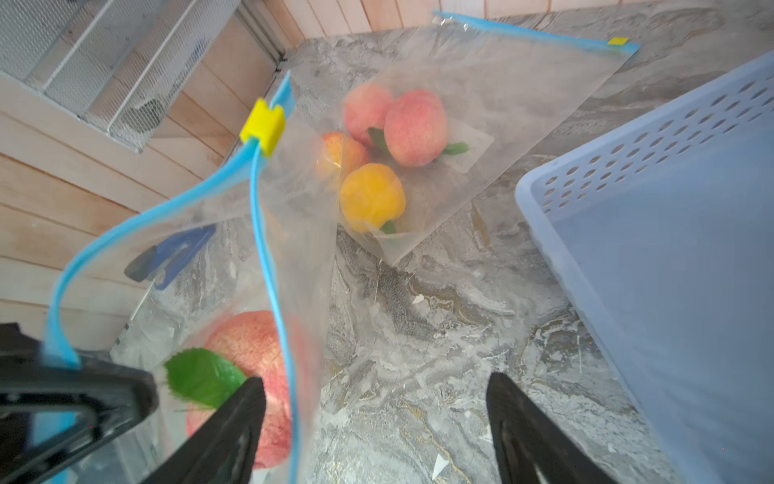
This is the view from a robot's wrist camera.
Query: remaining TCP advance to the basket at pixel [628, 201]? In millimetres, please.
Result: 160 millimetres.
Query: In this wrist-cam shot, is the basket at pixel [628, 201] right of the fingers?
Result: Yep.
